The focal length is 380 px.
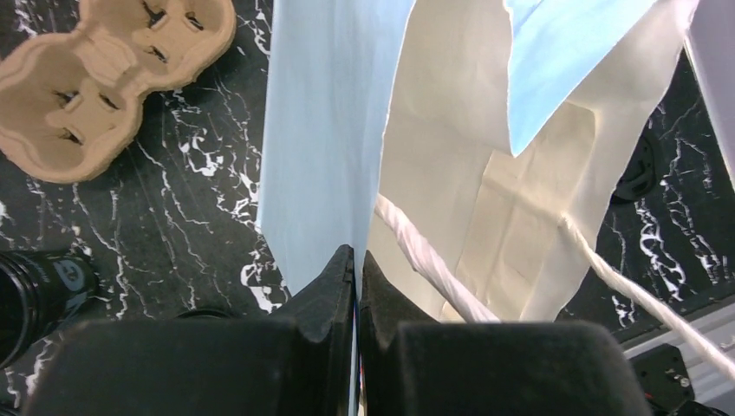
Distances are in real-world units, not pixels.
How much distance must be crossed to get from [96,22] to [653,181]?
20.75 inches

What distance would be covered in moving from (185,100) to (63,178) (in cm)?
12.1

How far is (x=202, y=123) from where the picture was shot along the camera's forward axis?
0.357 m

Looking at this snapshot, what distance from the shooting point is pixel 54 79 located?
312 millimetres

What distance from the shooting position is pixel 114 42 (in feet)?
0.985

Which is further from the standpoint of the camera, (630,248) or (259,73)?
(630,248)

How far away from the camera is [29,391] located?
34.1cm

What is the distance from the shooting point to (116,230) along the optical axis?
13.72 inches

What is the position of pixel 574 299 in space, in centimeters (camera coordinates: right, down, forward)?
(22.8, 9.4, 39.7)

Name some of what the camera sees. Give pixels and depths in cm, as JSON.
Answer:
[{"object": "brown pulp carrier", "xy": [95, 78], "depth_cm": 29.9}, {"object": "dark cup", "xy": [35, 295], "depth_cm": 25.2}]

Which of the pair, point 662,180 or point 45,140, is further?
point 662,180

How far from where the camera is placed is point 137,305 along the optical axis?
13.81 inches

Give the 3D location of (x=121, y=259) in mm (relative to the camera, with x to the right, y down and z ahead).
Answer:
(-225, 45, 349)

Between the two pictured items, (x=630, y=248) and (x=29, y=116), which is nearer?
(x=29, y=116)

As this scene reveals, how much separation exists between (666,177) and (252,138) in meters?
0.449

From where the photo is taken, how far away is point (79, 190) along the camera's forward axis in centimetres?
34.5

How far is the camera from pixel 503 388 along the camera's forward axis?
3.0 cm

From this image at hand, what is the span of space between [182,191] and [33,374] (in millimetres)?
216
